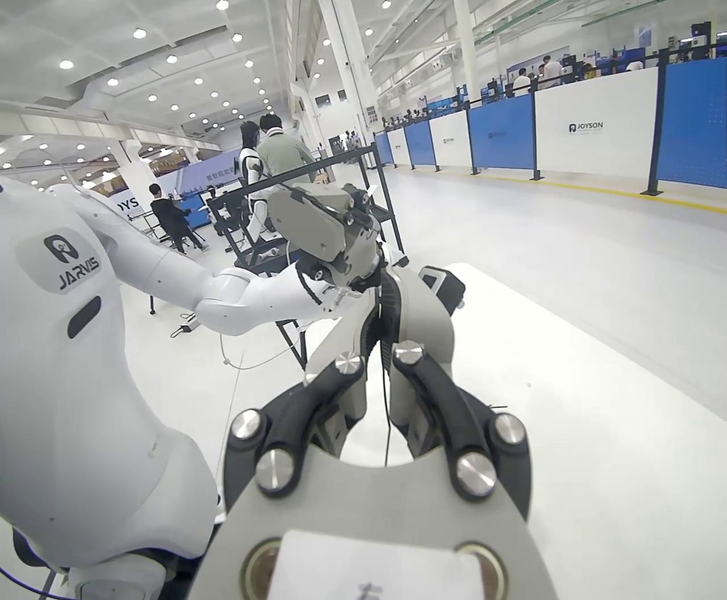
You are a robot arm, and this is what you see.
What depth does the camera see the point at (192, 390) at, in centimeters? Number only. 188.6
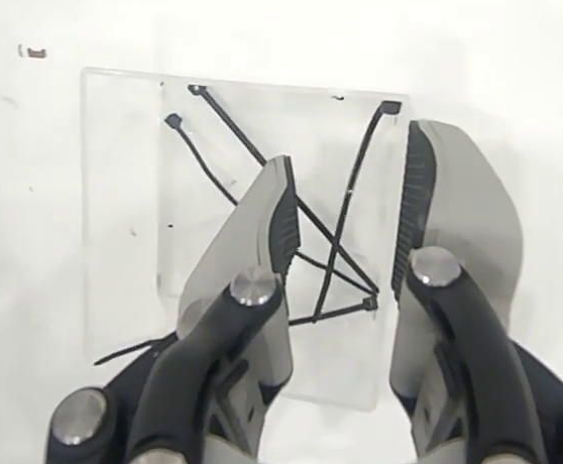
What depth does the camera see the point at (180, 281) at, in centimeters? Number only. 19.1
